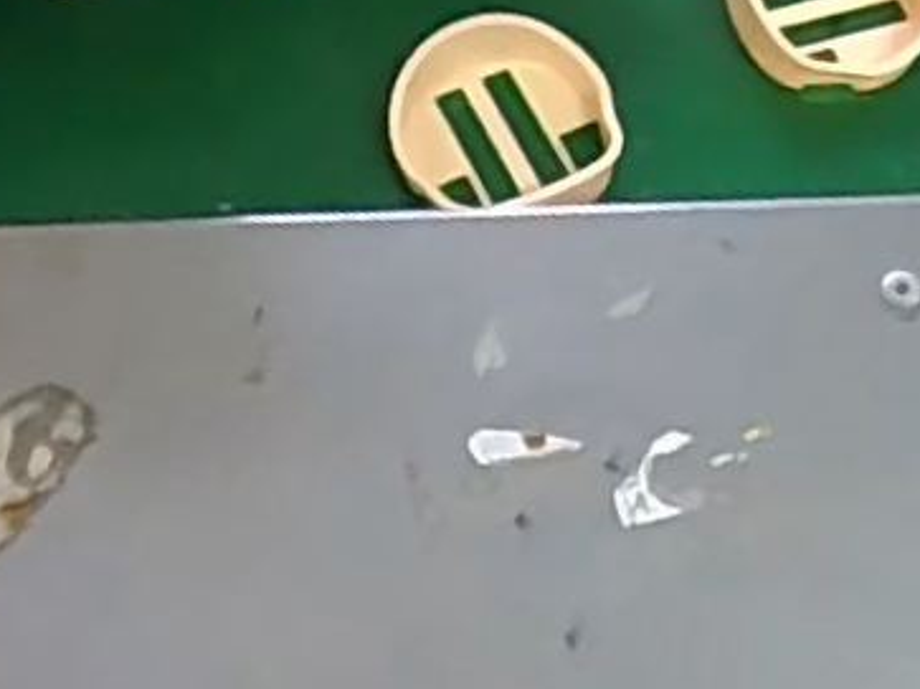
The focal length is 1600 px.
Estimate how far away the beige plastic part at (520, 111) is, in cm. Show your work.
Edge pixels: (384, 114), (618, 114)
Physical span ≈ 6.0 cm
Apparent span = 618 - 384 = 234 px
Depth = focal length * physical span / apparent span = 1600 * 6.0 / 234 = 41.0 cm
